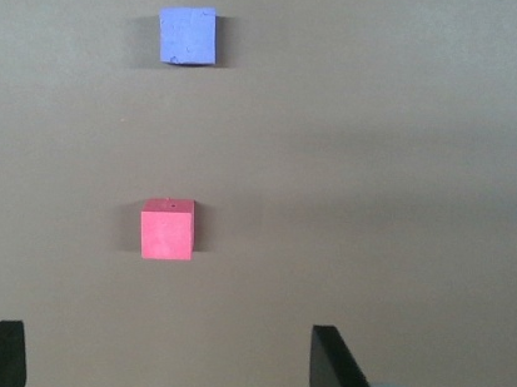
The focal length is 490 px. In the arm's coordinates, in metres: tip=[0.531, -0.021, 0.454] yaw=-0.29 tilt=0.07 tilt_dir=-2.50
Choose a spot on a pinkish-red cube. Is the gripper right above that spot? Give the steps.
Pinkish-red cube: pixel (168, 219)
Going straight down, the gripper lands at: (205, 167)
Error right in the picture ~ -0.043 m
Error up in the picture ~ -0.052 m
Picture right, in the arm's axes = (cos(yaw), sin(yaw)) = (cos(-0.29), sin(-0.29)) = (0.958, -0.286)
Picture up, in the arm's axes = (-sin(yaw), cos(yaw)) = (0.286, 0.958)
Move = error right * picture right + error up * picture up = -0.043 * (0.958, -0.286) + (-0.052) * (0.286, 0.958) = (-0.056, -0.038) m
New position = tip + move = (0.531, -0.021) + (-0.056, -0.038) = (0.475, -0.059) m
Distance to move = sqrt((-0.056)**2 + (-0.038)**2) = 0.068 m
Lined up (within 0.02 m)? 0.068 >= 0.02, so no
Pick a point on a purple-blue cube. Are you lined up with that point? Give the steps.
Purple-blue cube: pixel (185, 26)
Going straight down, the gripper lands at: (205, 167)
Error right in the picture ~ -0.018 m
Error up in the picture ~ 0.165 m
Picture right, in the arm's axes = (cos(yaw), sin(yaw)) = (cos(-0.29), sin(-0.29)) = (0.958, -0.286)
Picture up, in the arm's axes = (-sin(yaw), cos(yaw)) = (0.286, 0.958)
Move = error right * picture right + error up * picture up = -0.018 * (0.958, -0.286) + 0.165 * (0.286, 0.958) = (0.030, 0.163) m
New position = tip + move = (0.531, -0.021) + (0.030, 0.163) = (0.561, 0.142) m
Distance to move = sqrt(0.030**2 + 0.163**2) = 0.166 m
Lined up (within 0.02 m)? 0.166 >= 0.02, so no
